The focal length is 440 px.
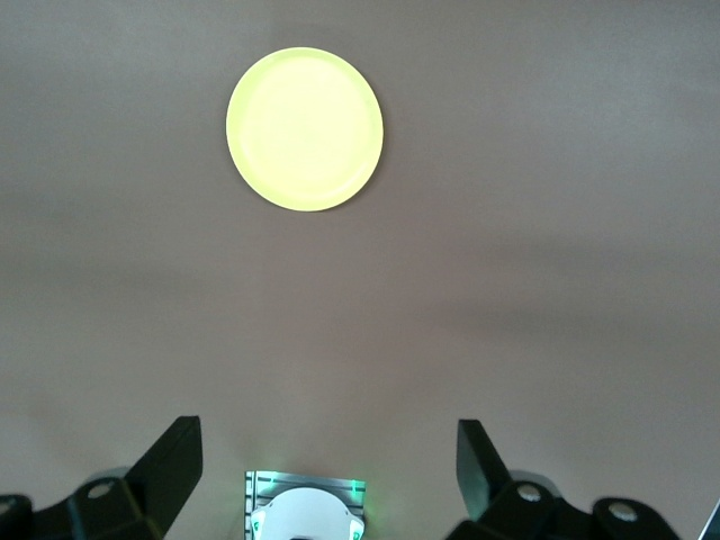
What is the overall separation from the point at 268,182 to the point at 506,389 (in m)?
0.44

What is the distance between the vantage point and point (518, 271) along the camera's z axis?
0.57 meters

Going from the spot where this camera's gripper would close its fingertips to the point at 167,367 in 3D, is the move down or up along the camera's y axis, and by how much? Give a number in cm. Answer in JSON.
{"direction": "down", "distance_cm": 8.0}

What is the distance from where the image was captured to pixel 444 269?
577mm

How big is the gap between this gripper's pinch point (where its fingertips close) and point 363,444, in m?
0.55

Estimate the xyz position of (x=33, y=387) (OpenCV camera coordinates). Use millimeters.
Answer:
(-497, 175, 649)

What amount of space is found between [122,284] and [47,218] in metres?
0.12

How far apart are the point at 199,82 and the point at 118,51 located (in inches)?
3.84

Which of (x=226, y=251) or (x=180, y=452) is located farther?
(x=226, y=251)

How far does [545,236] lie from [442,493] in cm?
43.8

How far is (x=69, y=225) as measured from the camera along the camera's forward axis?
0.57 metres

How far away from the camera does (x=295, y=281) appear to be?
1.926 feet

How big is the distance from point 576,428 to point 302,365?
1.386 feet

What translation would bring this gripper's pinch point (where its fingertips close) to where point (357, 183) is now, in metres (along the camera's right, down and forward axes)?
(0.004, -0.167, 0.369)

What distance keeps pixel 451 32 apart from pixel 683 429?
2.144 ft

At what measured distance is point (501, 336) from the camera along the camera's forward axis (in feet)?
1.99

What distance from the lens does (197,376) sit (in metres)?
0.64

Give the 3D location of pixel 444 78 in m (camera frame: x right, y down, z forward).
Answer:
(0.095, -0.225, 0.503)

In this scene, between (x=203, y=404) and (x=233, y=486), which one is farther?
(x=233, y=486)

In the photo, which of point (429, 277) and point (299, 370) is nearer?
point (429, 277)

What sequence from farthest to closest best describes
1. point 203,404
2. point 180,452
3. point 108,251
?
point 203,404, point 108,251, point 180,452

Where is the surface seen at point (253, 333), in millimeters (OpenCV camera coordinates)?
(-154, 87, 613)

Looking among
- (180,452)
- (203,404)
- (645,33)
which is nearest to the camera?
(180,452)

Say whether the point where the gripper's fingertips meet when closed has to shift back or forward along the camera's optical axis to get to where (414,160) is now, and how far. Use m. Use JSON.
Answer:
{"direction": "forward", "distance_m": 0.370}

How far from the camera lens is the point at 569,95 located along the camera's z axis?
50.6 cm

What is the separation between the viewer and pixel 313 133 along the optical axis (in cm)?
52.3

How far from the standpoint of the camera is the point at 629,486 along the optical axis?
684 millimetres
